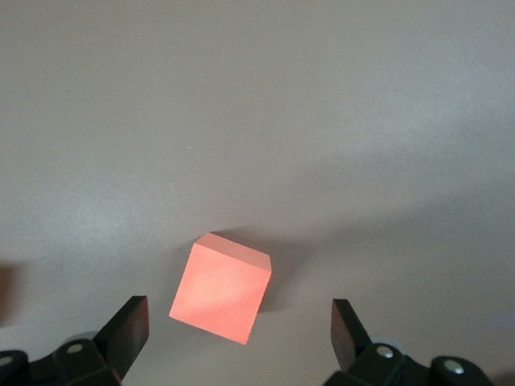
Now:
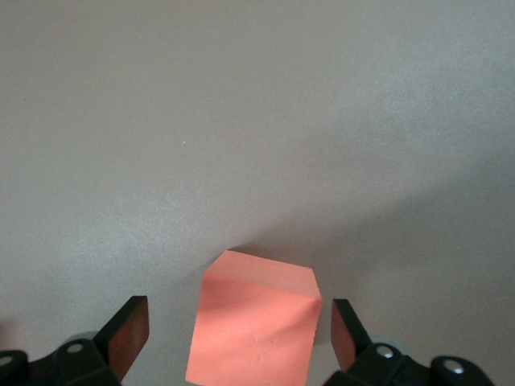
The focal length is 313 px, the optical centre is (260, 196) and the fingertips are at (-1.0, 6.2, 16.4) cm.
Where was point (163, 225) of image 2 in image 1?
[163, 206]
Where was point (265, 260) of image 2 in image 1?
[235, 244]
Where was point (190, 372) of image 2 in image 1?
[173, 311]
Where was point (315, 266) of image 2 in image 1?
[271, 253]
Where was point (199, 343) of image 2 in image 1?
[183, 293]
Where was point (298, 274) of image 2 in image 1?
[258, 256]
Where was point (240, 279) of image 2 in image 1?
[218, 252]
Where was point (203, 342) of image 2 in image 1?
[186, 293]
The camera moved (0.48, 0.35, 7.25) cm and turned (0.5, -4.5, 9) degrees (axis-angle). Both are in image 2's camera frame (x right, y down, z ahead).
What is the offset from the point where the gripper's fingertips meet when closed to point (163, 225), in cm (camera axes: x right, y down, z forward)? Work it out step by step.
Same point in image 1: (163, 206)
Lens distortion: small
Corrected for the turn = (163, 206) rotated by (-0.5, 4.5, -9) degrees = (192, 221)
Disparity in x = 192 - 163 = 29 px
Pixels from centre = 192 - 260 = -68 px
Depth = (focal length * move right - pixels from centre * move ahead) / disparity = (313 * 0.48 - (-68) * 7.25) / 29 = (150.24 - (-493)) / 29 = 643.24 / 29 = 22.2 cm
Right of the camera = (x - centre x) * depth / focal length = (163 - 260) * 22.2 / 313 = -6.9 cm
Down from the camera = (y - centre y) * depth / focal length = (225 - 196) * 22.2 / 313 = 2.1 cm
From the fingertips = (right, down, depth) - fingertips = (-6.9, 2.1, 22.2) - (-1.0, 6.2, 16.4) = (-5.9, -4.1, 5.8) cm
Would closing now pinch that exact spot? no
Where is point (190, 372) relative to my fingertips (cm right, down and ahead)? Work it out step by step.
Same point in image 1: (173, 311)
Lens distortion: small
Corrected for the turn = (173, 311) rotated by (-0.5, 4.5, -9) degrees = (217, 322)
Disparity in y = 322 - 372 = -50 px
Pixels from centre = 322 - 196 = 126 px
Depth = (focal length * move down - pixels from centre * move ahead) / disparity = (313 * 0.35 - 126 * 7.25) / (-50) = (109.55 - 913.5) / (-50) = -803.95 / (-50) = 16.1 cm
Right of the camera = (x - centre x) * depth / focal length = (190 - 260) * 16.1 / 313 = -3.6 cm
Down from the camera = (y - centre y) * depth / focal length = (372 - 196) * 16.1 / 313 = 9.1 cm
From the fingertips = (right, down, depth) - fingertips = (-3.6, 9.1, 16.1) - (-1.0, 6.2, 16.4) = (-2.6, 2.9, -0.3) cm
Would closing now pinch that exact spot? no
